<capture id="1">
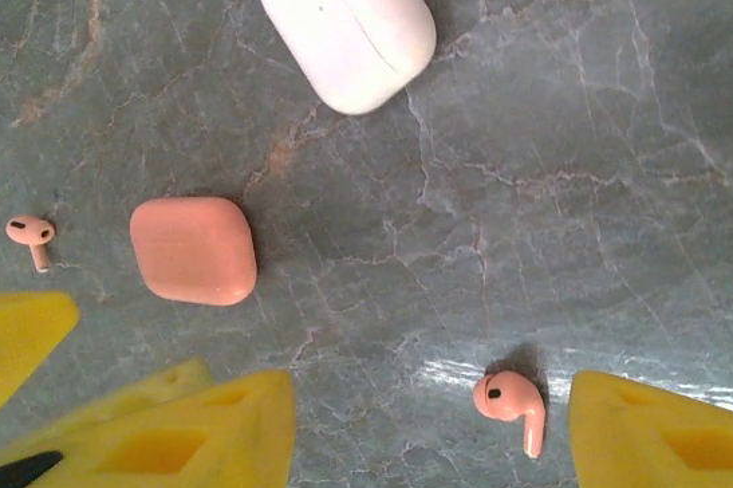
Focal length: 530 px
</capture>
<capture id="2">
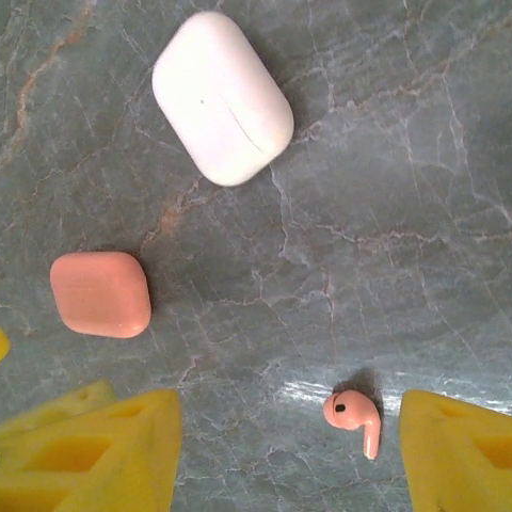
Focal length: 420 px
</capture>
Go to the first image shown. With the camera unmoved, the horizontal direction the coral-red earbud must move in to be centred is left.
